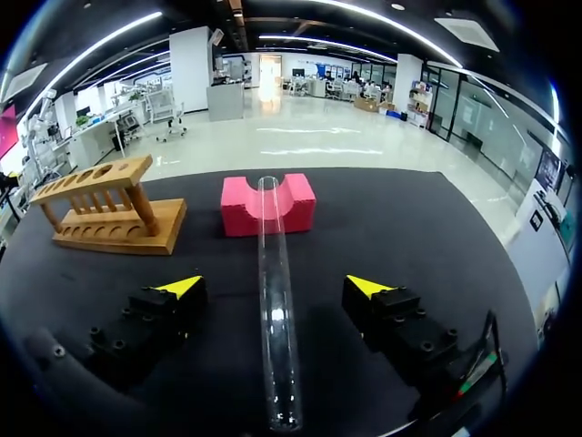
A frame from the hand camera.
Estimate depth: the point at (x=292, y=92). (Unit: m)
From the viewpoint of this photo, the point at (x=292, y=92) is 5.40 m away.
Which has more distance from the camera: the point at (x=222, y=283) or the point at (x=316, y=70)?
Checking the point at (x=316, y=70) against the point at (x=222, y=283), the farther from the camera turns out to be the point at (x=316, y=70).
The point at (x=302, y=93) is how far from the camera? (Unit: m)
The camera sees the point at (x=302, y=93) at a depth of 5.45 m.
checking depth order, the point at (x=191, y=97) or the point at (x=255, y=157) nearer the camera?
The point at (x=191, y=97) and the point at (x=255, y=157) differ in depth, and the closer of them is the point at (x=255, y=157).
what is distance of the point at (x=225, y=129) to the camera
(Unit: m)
The z-distance from the camera to the point at (x=225, y=129) is 2.94 m.
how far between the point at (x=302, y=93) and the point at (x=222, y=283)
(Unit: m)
A string stretched from the point at (x=302, y=93) to the point at (x=222, y=283) would measure 6.66 m.
